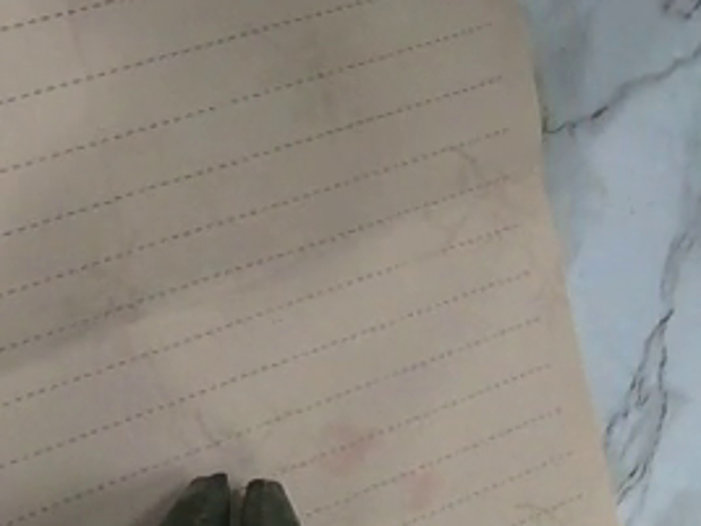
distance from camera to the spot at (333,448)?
15.9 cm
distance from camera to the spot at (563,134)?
17.5 cm
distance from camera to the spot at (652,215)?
18.3 cm
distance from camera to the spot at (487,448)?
17.1 cm
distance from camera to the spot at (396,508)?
16.3 cm
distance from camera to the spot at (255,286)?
15.3 cm
